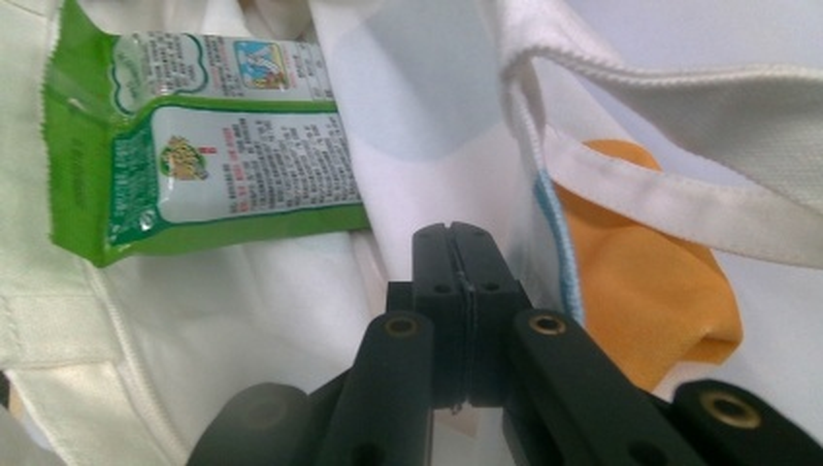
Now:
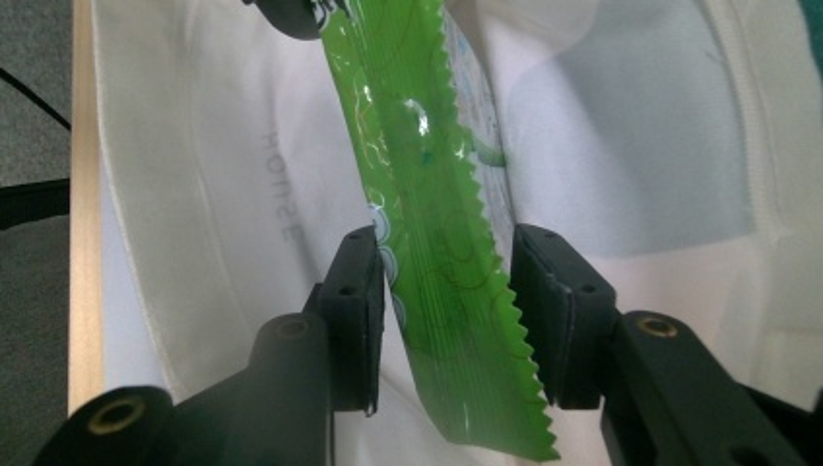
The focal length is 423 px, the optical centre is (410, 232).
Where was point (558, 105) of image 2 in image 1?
[377, 46]
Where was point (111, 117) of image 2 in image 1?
out of view
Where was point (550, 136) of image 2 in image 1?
[372, 72]
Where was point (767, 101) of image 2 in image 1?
out of view
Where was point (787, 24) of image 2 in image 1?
out of view
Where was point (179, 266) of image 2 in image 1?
out of view
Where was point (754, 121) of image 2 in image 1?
out of view
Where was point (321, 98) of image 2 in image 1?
hidden
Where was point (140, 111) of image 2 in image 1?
out of view
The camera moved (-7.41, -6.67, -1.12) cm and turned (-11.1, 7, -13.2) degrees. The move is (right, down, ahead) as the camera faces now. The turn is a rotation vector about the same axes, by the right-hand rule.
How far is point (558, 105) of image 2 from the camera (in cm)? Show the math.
In image 1: (377, 46)
Lens distortion: small
Without the rotation = (377, 46) rotated by (11.1, -7, 13.2) degrees = (377, -74)
Shift in x = 377 - 558 = -181 px
Pixels from centre = 377 - 410 = -33 px
Depth = (focal length · move right - pixels from centre · move ahead) / shift = (423 · (-7.41) - (-33) · (-1.12)) / (-181) = (-3134.43 - 36.96) / (-181) = -3171.39 / (-181) = 17.5 cm
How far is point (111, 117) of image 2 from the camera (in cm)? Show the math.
In image 1: out of view, so can't triangulate
Estimated depth ≈ 12.6 cm
